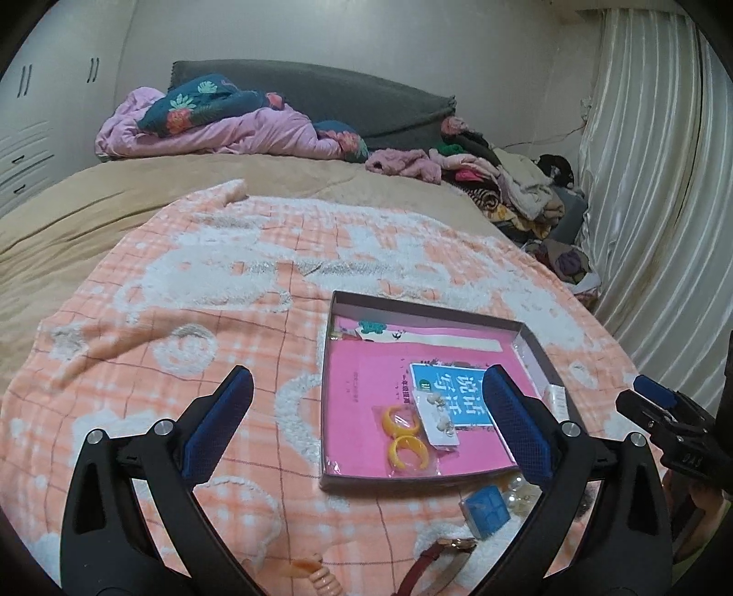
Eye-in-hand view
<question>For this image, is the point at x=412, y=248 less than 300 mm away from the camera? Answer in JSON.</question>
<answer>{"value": false}</answer>
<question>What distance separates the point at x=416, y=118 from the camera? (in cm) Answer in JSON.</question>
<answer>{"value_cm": 172.7}</answer>
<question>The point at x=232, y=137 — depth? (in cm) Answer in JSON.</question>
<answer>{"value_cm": 109.7}</answer>
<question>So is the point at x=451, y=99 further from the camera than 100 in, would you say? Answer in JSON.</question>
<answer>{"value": false}</answer>
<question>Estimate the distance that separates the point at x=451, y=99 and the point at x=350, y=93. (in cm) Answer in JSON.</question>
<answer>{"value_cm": 77.7}</answer>
